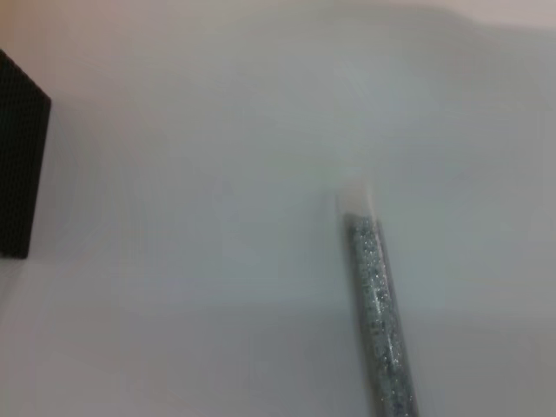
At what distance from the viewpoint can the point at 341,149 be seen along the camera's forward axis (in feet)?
0.73

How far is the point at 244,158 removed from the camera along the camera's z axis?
223 millimetres

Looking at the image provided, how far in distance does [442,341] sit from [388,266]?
3.4 cm

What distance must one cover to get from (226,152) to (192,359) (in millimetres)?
85

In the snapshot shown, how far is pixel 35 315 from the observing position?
0.21 m

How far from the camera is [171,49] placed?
23.7cm

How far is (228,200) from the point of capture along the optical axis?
218 millimetres

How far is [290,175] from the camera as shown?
0.22 metres

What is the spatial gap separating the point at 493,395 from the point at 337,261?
75 millimetres

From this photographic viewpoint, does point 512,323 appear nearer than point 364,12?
Yes

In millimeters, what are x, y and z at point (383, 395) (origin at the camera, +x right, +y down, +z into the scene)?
(42, 69, 199)

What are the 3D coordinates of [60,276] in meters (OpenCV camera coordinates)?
(-0.085, 0.026, 0.213)

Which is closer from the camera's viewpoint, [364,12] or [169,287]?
[169,287]

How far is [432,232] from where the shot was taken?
0.21 meters

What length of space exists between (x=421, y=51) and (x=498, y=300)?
11.0cm

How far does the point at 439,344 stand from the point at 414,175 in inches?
2.66

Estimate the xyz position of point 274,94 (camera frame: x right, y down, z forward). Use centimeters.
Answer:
(0.1, -5.1, 23.0)

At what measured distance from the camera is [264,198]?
0.22m

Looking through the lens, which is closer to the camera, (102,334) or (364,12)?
(102,334)

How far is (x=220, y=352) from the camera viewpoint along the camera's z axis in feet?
0.67

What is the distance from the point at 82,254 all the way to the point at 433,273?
14.1 centimetres
